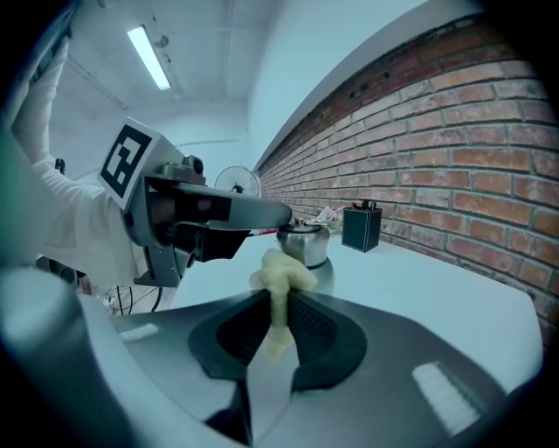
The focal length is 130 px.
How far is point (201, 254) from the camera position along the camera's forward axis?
156 mm

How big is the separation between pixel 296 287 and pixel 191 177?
0.153 meters

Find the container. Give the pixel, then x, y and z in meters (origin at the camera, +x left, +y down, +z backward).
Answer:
(307, 248), at (-0.026, 0.024, -0.119)

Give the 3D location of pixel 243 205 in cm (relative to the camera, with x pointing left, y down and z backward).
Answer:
(3.0, -1.5, -10.9)

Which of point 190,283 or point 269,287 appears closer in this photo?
point 269,287

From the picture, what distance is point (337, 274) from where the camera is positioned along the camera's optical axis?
10.59 inches

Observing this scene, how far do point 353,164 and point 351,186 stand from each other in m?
0.105

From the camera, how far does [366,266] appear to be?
11.03 inches

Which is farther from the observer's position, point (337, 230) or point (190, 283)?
point (337, 230)

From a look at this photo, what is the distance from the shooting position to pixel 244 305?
0.253ft

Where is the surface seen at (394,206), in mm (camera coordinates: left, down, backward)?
(-425, -64, -398)

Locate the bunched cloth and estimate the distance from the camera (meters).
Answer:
(281,272), 0.101 meters

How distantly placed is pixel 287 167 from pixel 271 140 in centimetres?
32.0

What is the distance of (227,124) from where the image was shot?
2379mm

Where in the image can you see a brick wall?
(455, 140)

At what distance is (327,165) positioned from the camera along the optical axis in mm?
733

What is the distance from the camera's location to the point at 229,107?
7.497 ft

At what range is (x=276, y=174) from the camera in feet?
5.440

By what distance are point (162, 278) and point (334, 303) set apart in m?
0.162

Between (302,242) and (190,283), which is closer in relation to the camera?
(302,242)
